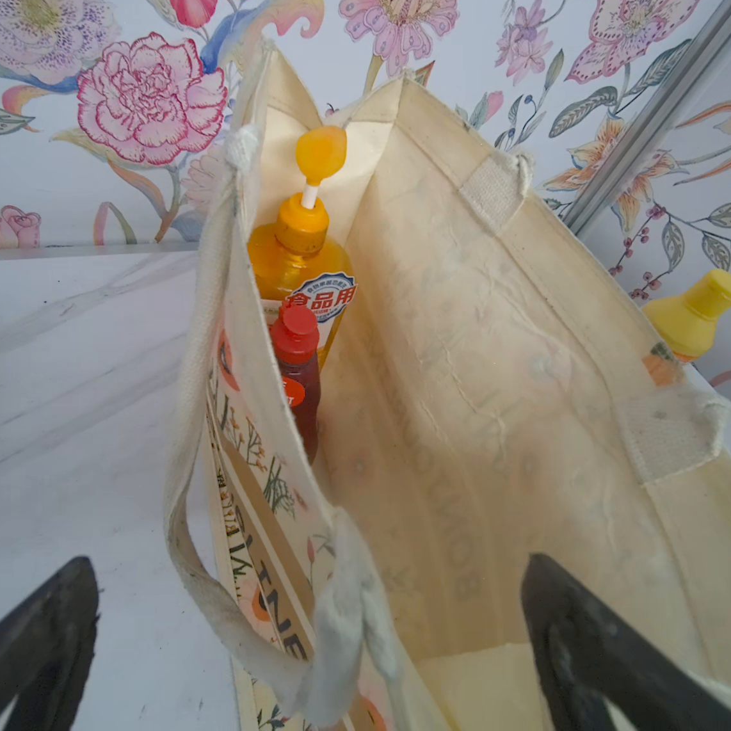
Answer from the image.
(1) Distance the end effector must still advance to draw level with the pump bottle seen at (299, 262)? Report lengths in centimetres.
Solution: 21.1 cm
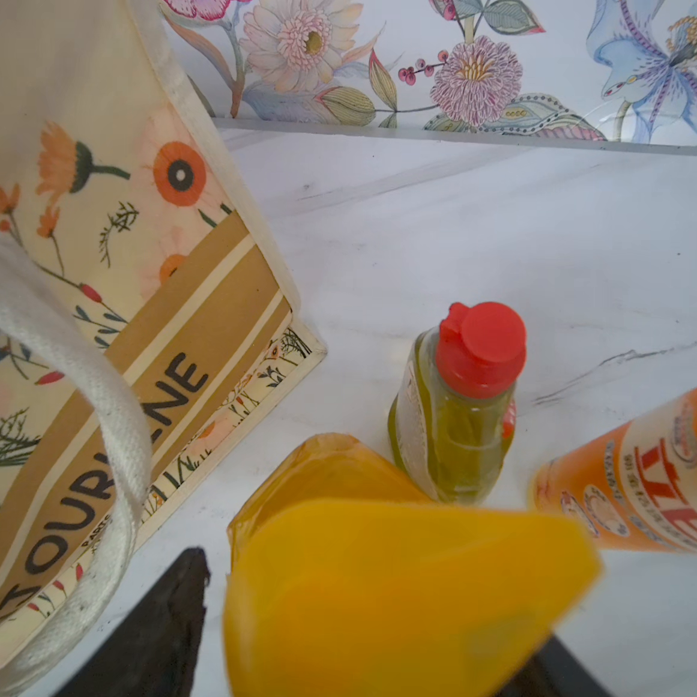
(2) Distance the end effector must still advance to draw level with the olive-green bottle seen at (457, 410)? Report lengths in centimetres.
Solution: 6.8 cm
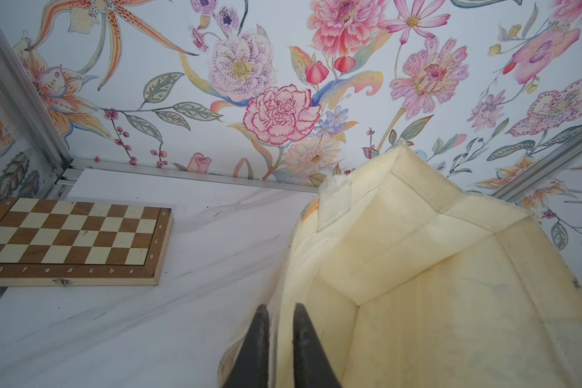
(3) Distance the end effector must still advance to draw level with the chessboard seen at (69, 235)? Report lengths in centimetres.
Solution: 20.9 cm
